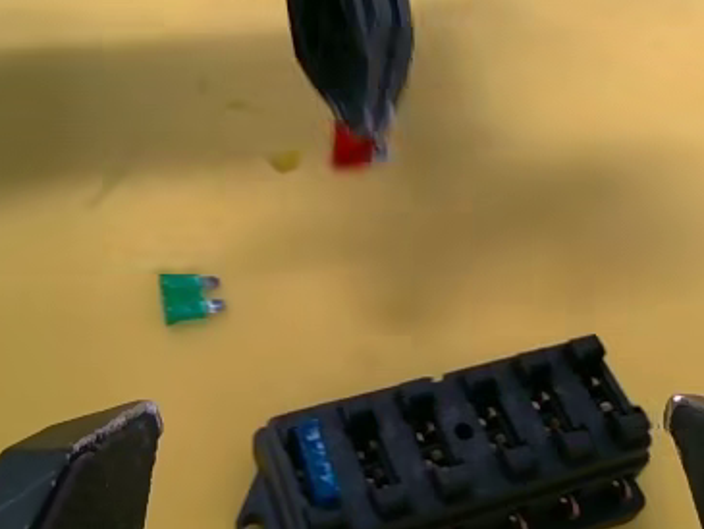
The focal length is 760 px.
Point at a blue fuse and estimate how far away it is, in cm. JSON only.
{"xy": [321, 477], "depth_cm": 17.8}
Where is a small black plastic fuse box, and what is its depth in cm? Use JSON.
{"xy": [407, 487], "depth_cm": 18.1}
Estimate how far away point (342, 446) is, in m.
0.187
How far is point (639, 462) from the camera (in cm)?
19.3
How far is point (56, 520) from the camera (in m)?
0.069
